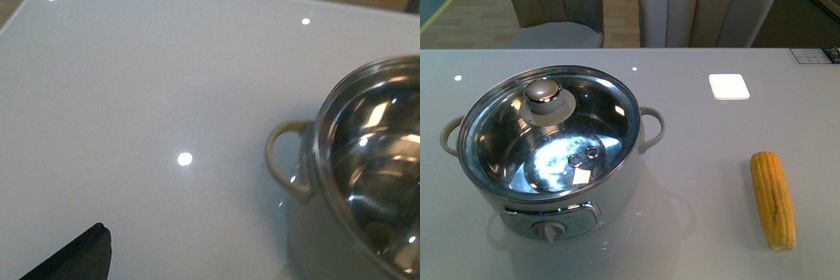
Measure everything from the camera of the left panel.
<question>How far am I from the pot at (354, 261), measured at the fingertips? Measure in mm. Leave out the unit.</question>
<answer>199</answer>
